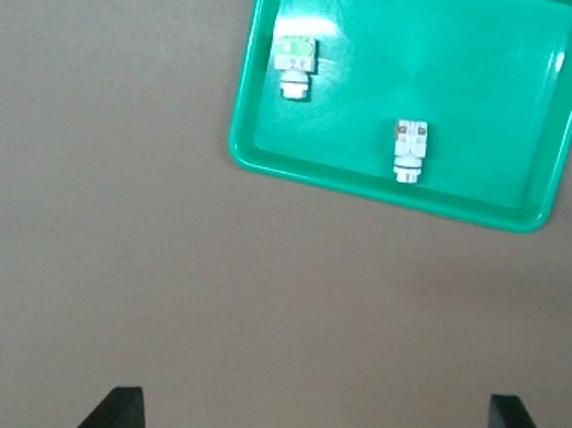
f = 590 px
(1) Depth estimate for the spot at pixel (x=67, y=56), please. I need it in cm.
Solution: About 63.9cm from the camera.
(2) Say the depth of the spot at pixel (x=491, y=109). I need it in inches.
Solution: It's roughly 22.9in from the lens.
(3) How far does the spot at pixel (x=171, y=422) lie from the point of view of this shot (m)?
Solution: I'd estimate 0.712m.
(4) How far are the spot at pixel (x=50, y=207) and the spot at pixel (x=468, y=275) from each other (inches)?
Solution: Straight line: 18.4in.
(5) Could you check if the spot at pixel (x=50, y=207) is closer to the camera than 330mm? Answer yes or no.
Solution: No
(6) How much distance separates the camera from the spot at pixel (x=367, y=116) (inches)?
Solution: It's roughly 23.8in from the lens.
